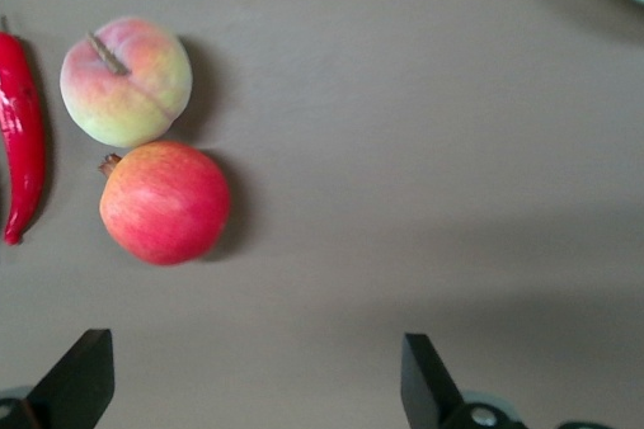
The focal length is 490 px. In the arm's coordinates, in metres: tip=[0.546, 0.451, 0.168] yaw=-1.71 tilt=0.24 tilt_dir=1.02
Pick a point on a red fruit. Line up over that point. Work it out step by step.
Red fruit: at (165, 203)
Spot straight below the gripper: (331, 248)
Error right in the picture ≈ -0.085 m
Error up in the picture ≈ 0.037 m
Picture right, in the arm's axes = (cos(yaw), sin(yaw)) = (cos(-1.71), sin(-1.71)) = (-0.139, -0.990)
Picture up, in the arm's axes = (-sin(yaw), cos(yaw)) = (0.990, -0.139)
Move = error right × picture right + error up × picture up = -0.085 × (-0.139, -0.990) + 0.037 × (0.990, -0.139) = (0.048, 0.079) m
Target = tip + move = (0.546, 0.451) + (0.048, 0.079) = (0.594, 0.530) m
Distance to move = √(0.048² + 0.079²) = 0.092 m
Lined up already (within 0.02 m)? 0.092 ≥ 0.02, so no
